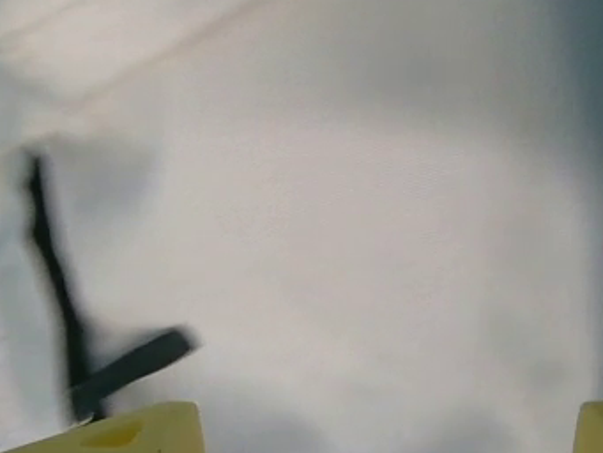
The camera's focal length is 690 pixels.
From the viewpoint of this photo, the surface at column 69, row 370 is 0.251 meters away.
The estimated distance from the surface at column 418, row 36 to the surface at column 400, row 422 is 0.104 meters.
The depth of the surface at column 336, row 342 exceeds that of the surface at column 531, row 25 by 0.032 meters.
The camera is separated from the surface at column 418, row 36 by 0.169 meters.
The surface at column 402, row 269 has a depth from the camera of 0.184 meters.
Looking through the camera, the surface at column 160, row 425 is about 0.087 meters away.
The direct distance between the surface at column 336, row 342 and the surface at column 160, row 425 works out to 0.110 meters.
